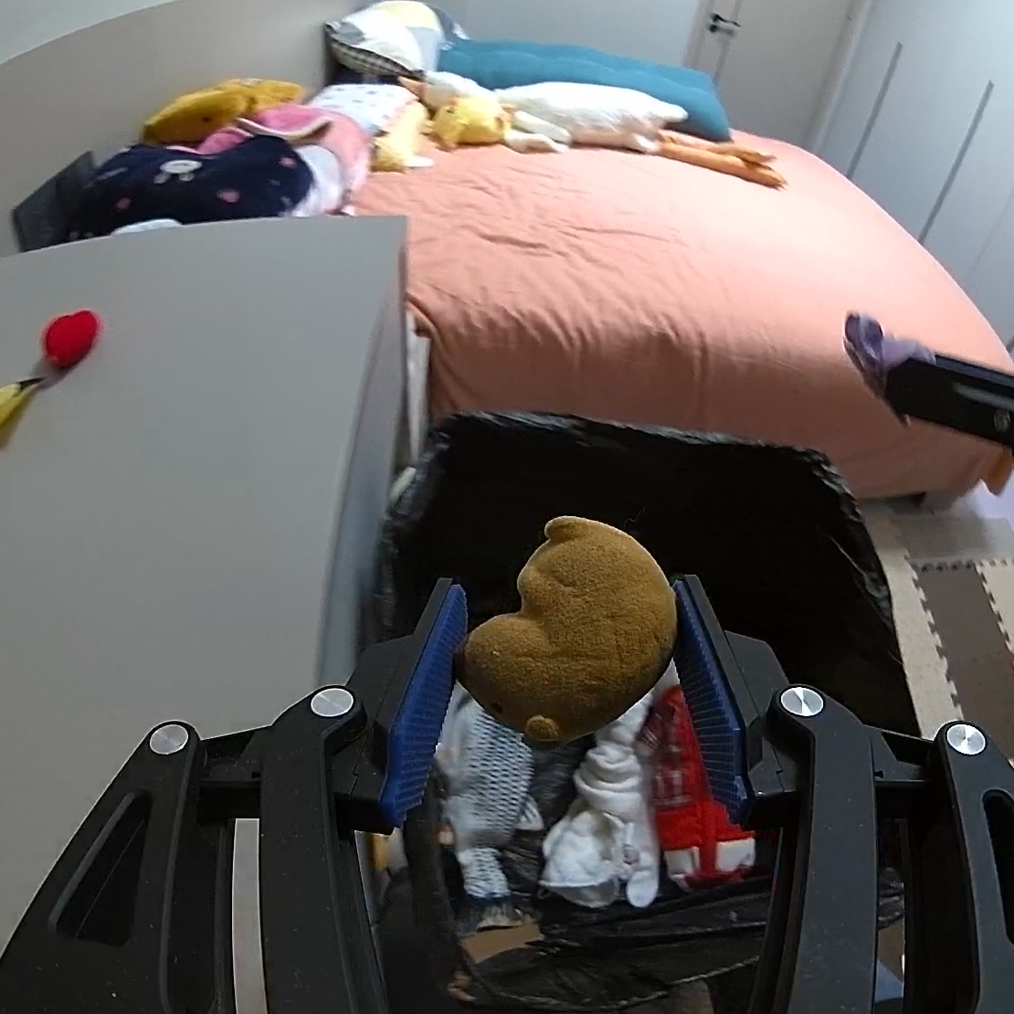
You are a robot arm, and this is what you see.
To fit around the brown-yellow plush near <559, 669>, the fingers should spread 3.0cm.
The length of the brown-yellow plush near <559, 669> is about 4.3cm.
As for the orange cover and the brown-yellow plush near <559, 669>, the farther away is the orange cover.
